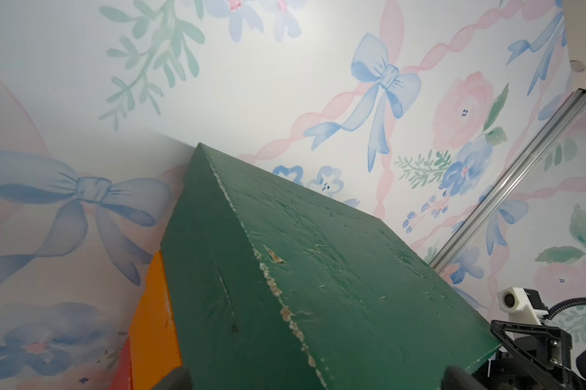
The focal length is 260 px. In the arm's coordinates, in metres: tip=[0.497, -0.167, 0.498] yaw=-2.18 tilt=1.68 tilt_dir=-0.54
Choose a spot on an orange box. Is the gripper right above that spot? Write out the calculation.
Orange box: at (149, 333)
Where the gripper would land: (310, 389)
Gap right in the image ≈ -0.090 m
Gap up in the image ≈ 0.138 m
Image right, in the arm's axes = (cos(yaw), sin(yaw)) = (cos(-2.18), sin(-2.18)) = (-0.572, -0.820)
Image up, in the arm's axes = (-sin(yaw), cos(yaw)) = (0.820, -0.572)
Move = gap right × image right + gap up × image up = -0.090 × (-0.572, -0.820) + 0.138 × (0.820, -0.572) = (0.165, -0.005) m
Goal = tip + move = (0.497, -0.167) + (0.165, -0.005) = (0.662, -0.172) m
Length of the move = √(0.165² + (-0.005)²) = 0.165 m
Lined up (within 0.02 m)? 0.165 ≥ 0.02, so no
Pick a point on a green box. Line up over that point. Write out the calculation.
Green box: at (314, 273)
Where the gripper would land: (310, 389)
Gap right in the image ≈ 0.000 m
Gap up in the image ≈ 0.079 m
Image right, in the arm's axes = (cos(yaw), sin(yaw)) = (cos(-2.18), sin(-2.18)) = (-0.572, -0.820)
Image up, in the arm's axes = (-sin(yaw), cos(yaw)) = (0.820, -0.572)
Move = gap right × image right + gap up × image up = 0.000 × (-0.572, -0.820) + 0.079 × (0.820, -0.572) = (0.065, -0.045) m
Goal = tip + move = (0.497, -0.167) + (0.065, -0.045) = (0.562, -0.212) m
Length of the move = √(0.065² + (-0.045)²) = 0.079 m
Already lined up (within 0.02 m)? 0.079 ≥ 0.02, so no
